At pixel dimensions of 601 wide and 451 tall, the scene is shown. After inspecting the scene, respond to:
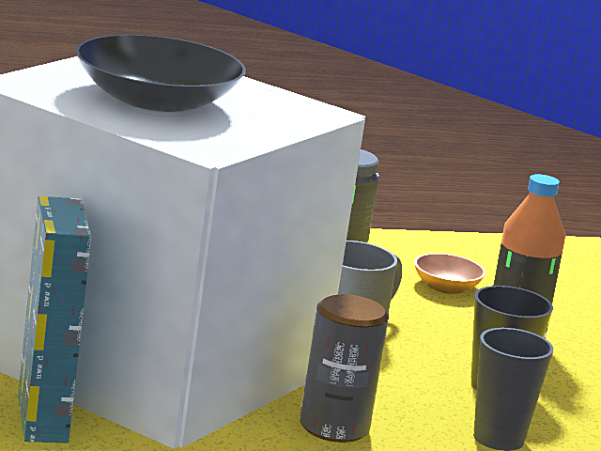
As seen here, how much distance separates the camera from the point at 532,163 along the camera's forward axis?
214.88 inches

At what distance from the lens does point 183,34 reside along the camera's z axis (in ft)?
20.219

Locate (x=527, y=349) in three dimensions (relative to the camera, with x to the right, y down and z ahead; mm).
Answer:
(212, 116, 1935)

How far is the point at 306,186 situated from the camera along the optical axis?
73.90 inches

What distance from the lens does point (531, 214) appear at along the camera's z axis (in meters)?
2.097

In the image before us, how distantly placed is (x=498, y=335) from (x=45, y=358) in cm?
43.3

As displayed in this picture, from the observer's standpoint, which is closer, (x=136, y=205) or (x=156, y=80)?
(x=136, y=205)

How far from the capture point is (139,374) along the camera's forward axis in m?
1.831

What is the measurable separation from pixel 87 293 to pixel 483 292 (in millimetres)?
418

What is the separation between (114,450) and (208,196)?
245 mm

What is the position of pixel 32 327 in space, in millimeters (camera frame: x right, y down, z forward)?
(-232, 88, 1793)

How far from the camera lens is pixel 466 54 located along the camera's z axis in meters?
5.976

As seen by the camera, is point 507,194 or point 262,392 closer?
point 262,392

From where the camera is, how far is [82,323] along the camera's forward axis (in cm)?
185.6

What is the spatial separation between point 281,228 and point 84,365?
21.6cm

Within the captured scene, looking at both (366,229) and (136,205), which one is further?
(366,229)

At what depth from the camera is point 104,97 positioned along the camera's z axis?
74.15 inches
